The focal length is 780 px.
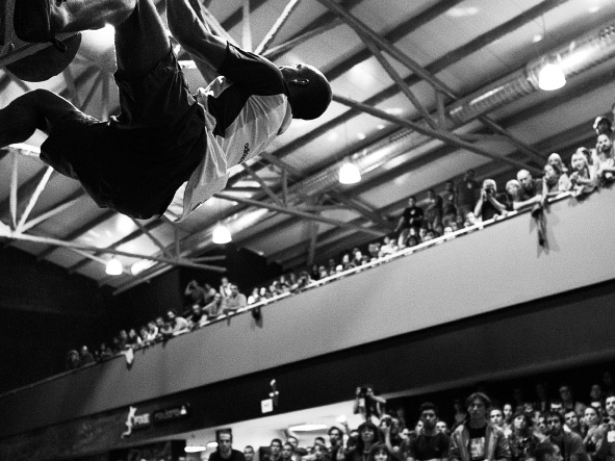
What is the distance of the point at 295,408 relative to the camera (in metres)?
12.6

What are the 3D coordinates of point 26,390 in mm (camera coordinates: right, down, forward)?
(-6668, 3826, 18834)

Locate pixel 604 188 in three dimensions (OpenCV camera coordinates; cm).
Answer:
(350, -49, 896)

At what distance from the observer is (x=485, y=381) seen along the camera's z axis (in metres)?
10.9

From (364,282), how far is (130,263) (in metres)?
9.63

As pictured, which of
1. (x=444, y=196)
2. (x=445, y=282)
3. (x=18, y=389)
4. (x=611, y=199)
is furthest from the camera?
(x=18, y=389)

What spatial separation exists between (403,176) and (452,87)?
2.93 meters

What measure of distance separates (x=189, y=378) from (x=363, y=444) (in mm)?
7883

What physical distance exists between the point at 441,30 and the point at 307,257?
8.11 metres

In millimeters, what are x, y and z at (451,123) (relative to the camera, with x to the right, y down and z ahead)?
(2304, -1716, 12374)

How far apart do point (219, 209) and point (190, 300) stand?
2.51m

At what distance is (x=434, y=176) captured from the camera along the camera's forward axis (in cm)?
1479

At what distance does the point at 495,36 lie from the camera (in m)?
11.1

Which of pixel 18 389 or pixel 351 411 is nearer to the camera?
pixel 351 411

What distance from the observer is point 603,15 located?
10293 millimetres

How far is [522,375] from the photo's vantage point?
1046 centimetres

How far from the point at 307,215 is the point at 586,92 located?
5.68 meters

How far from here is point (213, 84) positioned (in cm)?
313

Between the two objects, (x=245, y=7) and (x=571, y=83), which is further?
(x=571, y=83)

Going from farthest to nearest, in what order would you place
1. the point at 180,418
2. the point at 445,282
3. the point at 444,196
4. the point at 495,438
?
the point at 180,418 → the point at 444,196 → the point at 445,282 → the point at 495,438

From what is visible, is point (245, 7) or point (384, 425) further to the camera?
point (245, 7)

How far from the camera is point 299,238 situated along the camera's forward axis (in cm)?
1788

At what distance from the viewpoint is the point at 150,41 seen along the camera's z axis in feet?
7.75
